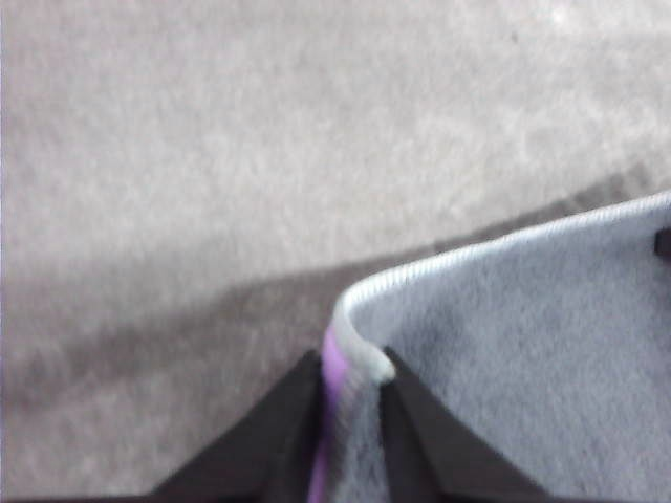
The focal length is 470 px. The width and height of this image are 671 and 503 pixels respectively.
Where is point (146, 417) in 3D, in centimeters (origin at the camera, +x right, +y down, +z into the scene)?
(-5.3, 4.4, 12.5)

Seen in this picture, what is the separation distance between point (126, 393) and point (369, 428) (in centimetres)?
6.6

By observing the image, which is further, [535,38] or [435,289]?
[535,38]

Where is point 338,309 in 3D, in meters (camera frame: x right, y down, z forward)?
(-0.003, 0.015, 0.125)

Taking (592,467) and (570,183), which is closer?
(592,467)

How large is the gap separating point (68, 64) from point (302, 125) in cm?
7.1

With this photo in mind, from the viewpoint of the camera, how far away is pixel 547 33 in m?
0.23

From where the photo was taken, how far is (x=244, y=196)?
0.15 metres

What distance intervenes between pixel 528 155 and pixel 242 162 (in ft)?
0.41

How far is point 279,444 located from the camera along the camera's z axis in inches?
3.14

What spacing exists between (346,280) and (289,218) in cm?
2.8

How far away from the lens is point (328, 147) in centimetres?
16.7

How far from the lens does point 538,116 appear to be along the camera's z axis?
0.22 m

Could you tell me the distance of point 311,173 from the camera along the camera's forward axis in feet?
0.53

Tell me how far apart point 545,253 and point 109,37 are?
167 millimetres

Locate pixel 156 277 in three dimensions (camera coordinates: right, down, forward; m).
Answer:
(-0.054, 0.007, 0.134)

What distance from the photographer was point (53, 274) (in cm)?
12.4

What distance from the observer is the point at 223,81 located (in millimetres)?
156

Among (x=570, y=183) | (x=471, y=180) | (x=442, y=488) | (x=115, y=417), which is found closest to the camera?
(x=442, y=488)

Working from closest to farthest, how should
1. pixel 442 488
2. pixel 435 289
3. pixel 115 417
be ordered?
pixel 442 488 < pixel 115 417 < pixel 435 289

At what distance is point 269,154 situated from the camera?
6.19 inches

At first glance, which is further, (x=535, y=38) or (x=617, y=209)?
(x=535, y=38)

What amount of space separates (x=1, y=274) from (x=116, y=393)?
0.04 meters
